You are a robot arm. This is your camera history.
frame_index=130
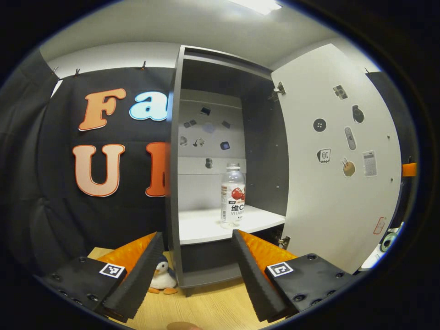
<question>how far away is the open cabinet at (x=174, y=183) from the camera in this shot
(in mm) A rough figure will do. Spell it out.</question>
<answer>Two hundred seventy-five millimetres</answer>
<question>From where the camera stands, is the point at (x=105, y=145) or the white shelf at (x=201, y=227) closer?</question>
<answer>The white shelf at (x=201, y=227)</answer>
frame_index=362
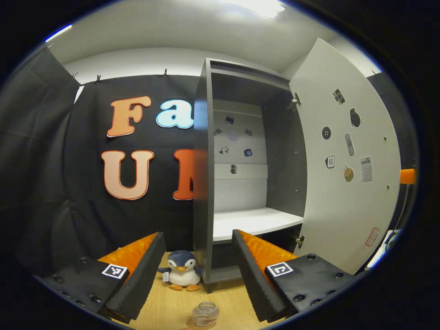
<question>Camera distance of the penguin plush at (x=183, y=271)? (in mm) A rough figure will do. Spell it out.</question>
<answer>Three hundred sixty-nine millimetres</answer>
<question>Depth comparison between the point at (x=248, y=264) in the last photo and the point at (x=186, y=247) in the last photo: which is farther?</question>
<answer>The point at (x=186, y=247) in the last photo</answer>
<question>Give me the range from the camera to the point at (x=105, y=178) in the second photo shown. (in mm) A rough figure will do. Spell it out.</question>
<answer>Six hundred twenty-five millimetres</answer>
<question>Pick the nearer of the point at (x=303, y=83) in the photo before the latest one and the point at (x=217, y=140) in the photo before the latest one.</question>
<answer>The point at (x=303, y=83) in the photo before the latest one</answer>
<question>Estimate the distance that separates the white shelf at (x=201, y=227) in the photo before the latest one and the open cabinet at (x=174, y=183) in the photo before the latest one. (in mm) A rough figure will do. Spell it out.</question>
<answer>One hundred eighty-two millimetres</answer>
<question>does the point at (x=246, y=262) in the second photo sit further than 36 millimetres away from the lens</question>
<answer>Yes</answer>
